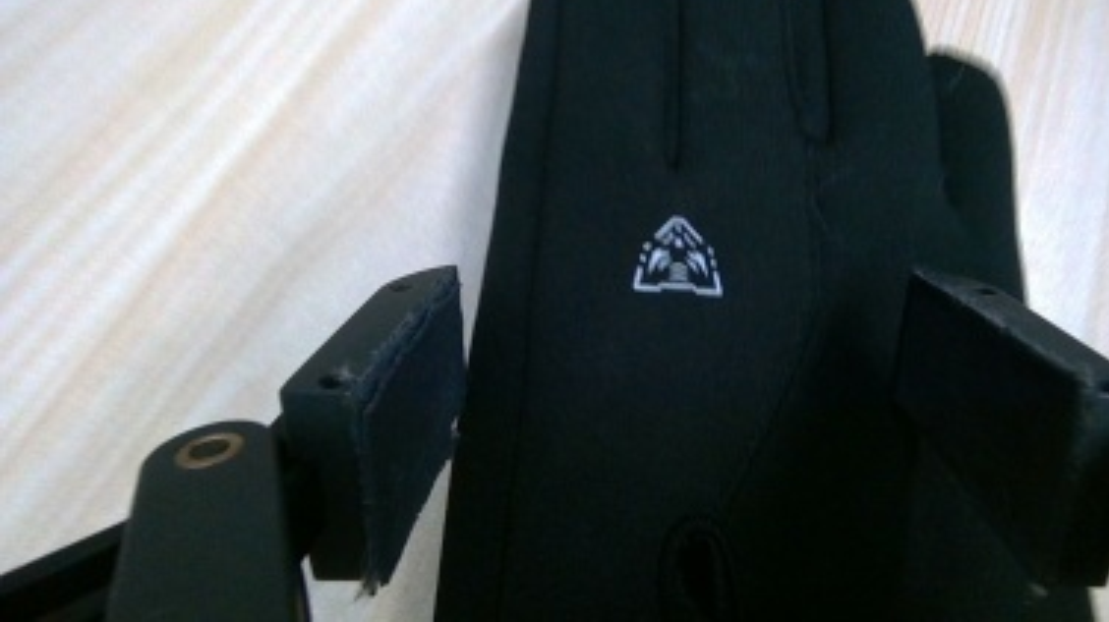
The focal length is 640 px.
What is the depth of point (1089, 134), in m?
0.161
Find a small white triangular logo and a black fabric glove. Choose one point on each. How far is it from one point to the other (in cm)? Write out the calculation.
Small white triangular logo: pixel (673, 269), depth ≈ 10.1 cm
Black fabric glove: pixel (756, 157), depth ≈ 11.6 cm
Gap in the image plane ≈ 2.6 cm
Depth gap = 11.6 - 10.1 = 1.5 cm
Total distance = √(gap in the image plane² + depth gap²) = √(2.6² + 1.5²) = 3.0 cm
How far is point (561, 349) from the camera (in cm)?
9.6
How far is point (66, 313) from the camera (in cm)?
12.4
